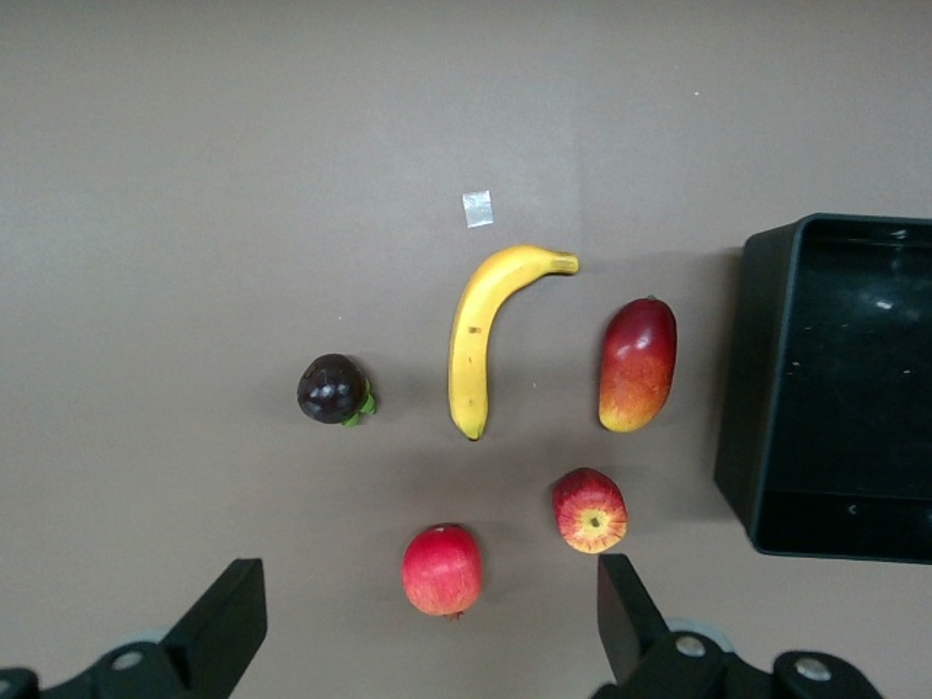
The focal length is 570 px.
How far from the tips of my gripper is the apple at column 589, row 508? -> 36 cm
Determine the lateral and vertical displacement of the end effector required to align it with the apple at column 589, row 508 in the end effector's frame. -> 11 cm right / 10 cm down
